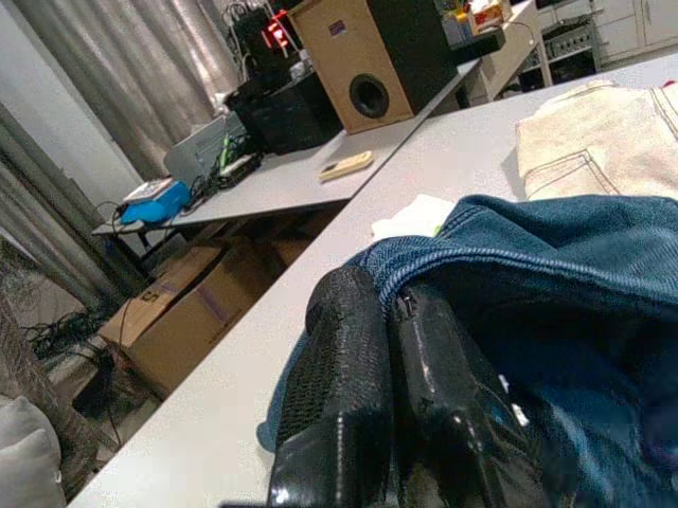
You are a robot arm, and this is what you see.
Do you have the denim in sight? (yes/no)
yes
